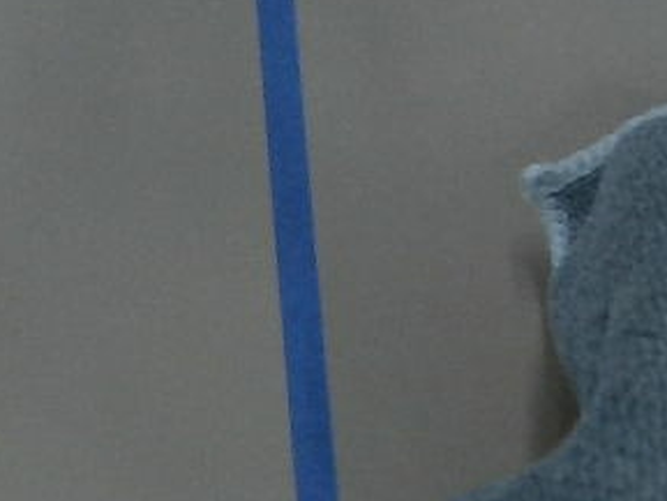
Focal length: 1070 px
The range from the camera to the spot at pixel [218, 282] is 26.4cm.
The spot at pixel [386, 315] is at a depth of 25.1cm.
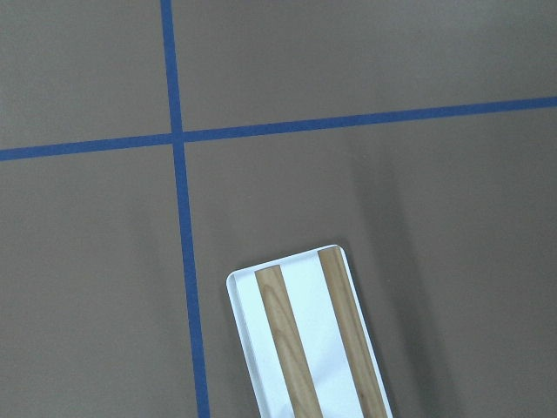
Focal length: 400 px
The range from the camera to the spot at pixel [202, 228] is 35.6cm.
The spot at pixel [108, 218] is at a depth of 35.4cm.
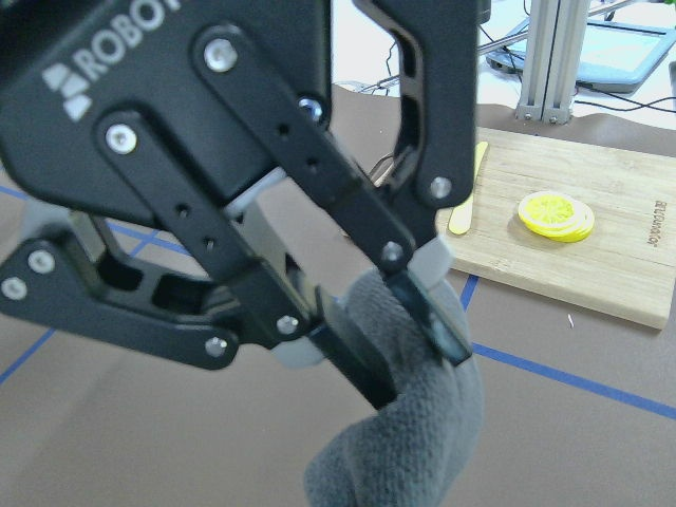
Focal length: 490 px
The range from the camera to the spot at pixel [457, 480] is 36.4cm.
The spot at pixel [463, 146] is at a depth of 10.8cm.
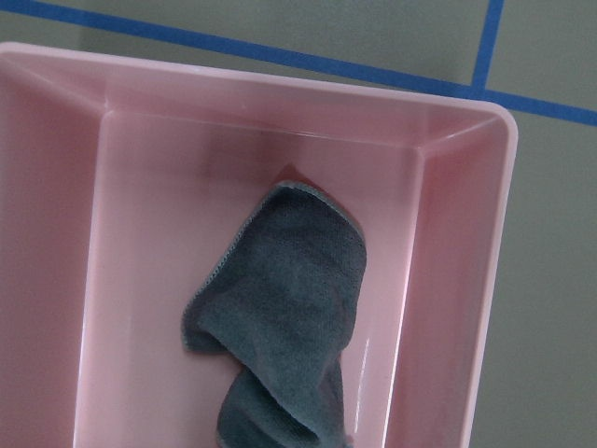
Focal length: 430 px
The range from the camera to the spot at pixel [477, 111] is 19.9cm.
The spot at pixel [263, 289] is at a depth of 27.9cm.
